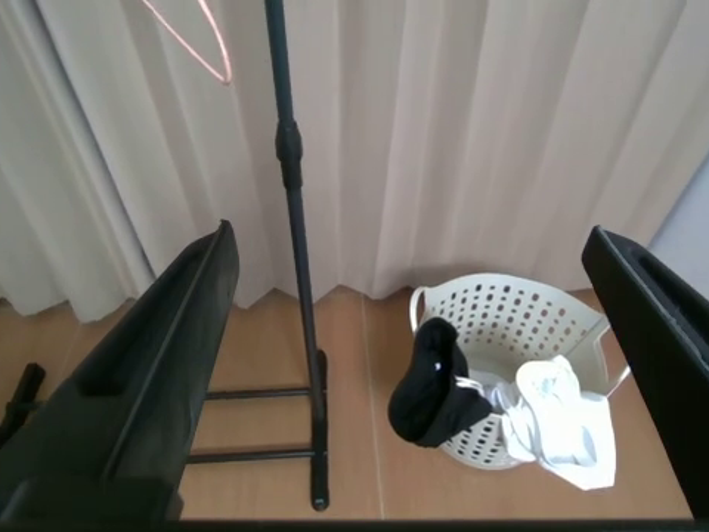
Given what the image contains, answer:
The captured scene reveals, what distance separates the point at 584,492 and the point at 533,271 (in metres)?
0.645

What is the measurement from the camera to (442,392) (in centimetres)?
90.9

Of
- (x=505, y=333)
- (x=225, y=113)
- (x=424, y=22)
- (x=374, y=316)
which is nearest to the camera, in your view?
(x=424, y=22)

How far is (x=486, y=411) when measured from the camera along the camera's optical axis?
897 millimetres

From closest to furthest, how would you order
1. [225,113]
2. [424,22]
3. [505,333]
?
[424,22] → [225,113] → [505,333]

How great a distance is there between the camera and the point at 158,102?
102.7 centimetres

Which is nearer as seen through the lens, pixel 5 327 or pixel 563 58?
pixel 563 58

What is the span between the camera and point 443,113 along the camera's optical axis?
41.71 inches

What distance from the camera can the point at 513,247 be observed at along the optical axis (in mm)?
1391

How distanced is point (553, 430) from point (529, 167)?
629 mm

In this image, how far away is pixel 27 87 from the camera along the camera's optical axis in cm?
97.2

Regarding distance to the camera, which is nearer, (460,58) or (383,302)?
(460,58)

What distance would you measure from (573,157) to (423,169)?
1.211 feet

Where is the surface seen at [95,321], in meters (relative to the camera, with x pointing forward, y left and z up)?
(1.440, 0.762, -0.164)

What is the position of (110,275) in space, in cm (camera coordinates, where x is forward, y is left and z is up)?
(136.8, 68.2, -2.7)

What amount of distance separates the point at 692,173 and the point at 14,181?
1616 millimetres

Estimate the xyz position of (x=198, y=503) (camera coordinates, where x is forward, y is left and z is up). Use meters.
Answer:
(1.105, 0.355, -0.543)

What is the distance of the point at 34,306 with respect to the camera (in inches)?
56.24

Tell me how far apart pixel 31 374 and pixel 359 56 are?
1168 millimetres

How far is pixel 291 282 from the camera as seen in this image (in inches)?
56.63

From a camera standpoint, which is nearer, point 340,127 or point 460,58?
point 460,58

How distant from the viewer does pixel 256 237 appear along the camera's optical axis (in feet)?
4.343

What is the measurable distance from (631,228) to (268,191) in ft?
3.364
